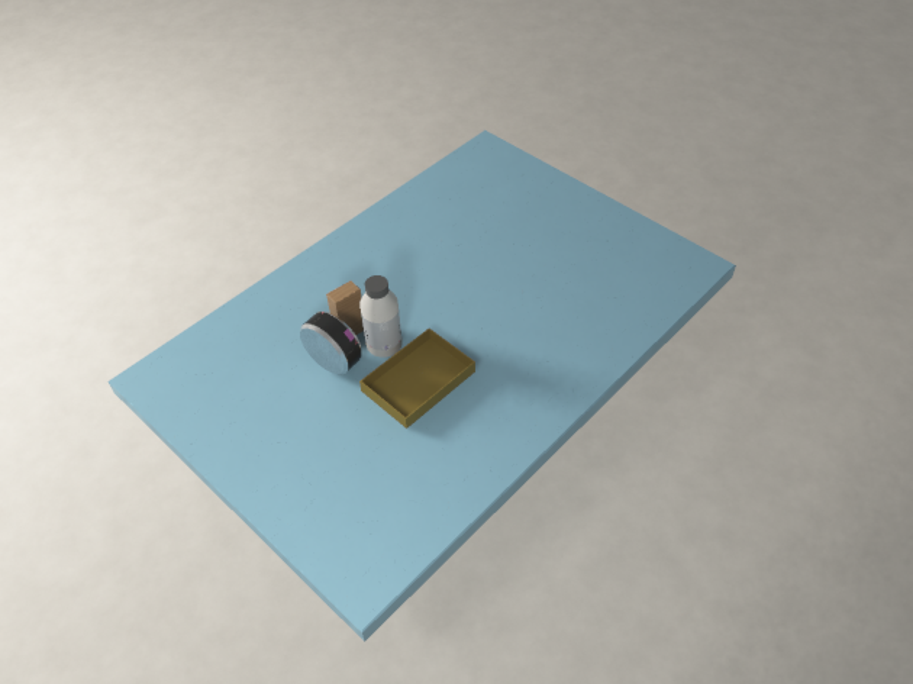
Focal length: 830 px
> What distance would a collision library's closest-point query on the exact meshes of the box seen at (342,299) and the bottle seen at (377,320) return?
12 millimetres.
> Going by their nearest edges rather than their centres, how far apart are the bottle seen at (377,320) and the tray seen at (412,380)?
14 millimetres.
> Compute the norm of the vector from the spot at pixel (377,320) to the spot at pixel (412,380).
94 millimetres.
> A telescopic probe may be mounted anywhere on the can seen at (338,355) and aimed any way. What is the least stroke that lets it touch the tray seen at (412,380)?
22 millimetres.
